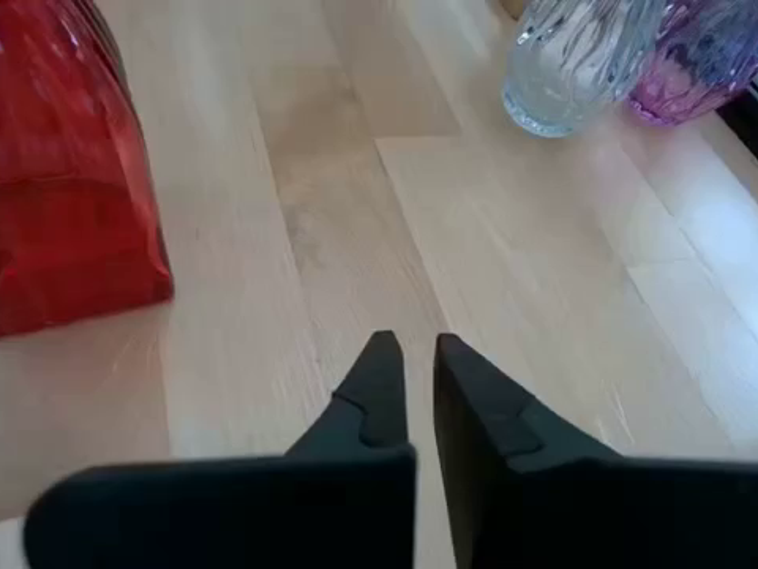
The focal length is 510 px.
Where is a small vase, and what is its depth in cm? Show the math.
Location: (586, 38)
Edges: (509, 68), (640, 68)
Apparent span = 640 - 509 = 131 px
True span: about 5.8 cm
Depth = focal length * true span / apparent span = 510 * 5.8 / 131 = 22.6 cm
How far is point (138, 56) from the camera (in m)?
0.21
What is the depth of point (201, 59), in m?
0.22
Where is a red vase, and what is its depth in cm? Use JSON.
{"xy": [11, 136], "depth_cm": 10.6}
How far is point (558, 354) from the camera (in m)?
0.18
